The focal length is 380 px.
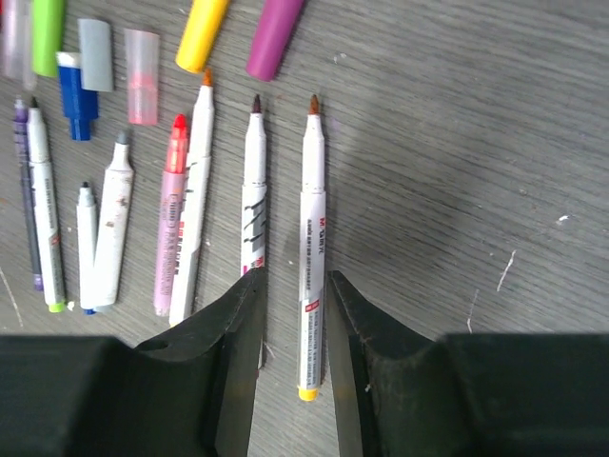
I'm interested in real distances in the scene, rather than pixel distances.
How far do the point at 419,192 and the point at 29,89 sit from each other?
0.21m

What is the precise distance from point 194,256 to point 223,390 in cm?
12.4

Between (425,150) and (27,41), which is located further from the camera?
(27,41)

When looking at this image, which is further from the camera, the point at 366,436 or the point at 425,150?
the point at 425,150

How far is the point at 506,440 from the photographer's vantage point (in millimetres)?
29

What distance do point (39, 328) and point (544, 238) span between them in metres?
0.32

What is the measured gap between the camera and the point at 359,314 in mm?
95

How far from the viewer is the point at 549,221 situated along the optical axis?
123mm

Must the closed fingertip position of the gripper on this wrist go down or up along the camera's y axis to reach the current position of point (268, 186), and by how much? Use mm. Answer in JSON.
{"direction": "up", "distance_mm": 38}

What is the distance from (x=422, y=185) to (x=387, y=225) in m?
0.02

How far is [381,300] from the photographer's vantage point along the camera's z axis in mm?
156

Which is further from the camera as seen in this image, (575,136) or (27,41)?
(27,41)

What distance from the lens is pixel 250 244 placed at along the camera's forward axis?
163 millimetres

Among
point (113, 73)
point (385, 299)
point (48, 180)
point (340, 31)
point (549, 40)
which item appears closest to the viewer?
point (549, 40)

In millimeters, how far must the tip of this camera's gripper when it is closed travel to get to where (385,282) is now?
38

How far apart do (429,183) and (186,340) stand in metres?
0.10

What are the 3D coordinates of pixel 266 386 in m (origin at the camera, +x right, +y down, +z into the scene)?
(-0.017, 0.081, 0.197)

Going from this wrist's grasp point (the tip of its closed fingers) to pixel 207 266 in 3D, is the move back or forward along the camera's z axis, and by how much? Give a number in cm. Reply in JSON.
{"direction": "forward", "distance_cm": 3.9}

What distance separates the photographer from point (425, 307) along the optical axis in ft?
0.49

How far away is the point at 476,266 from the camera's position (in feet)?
0.45

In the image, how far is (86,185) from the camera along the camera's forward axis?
0.20 metres

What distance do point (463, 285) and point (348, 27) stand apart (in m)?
0.10

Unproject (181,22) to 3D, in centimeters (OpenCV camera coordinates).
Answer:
(-5.0, -8.9, 15.6)

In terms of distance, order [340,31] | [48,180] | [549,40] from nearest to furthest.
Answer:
[549,40], [340,31], [48,180]

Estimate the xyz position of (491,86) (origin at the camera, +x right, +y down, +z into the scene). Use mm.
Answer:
(61, -47, 119)

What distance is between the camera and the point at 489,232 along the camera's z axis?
0.430ft

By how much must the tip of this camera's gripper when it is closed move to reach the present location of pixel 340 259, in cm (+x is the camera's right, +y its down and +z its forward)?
(1.9, -0.7, 0.8)
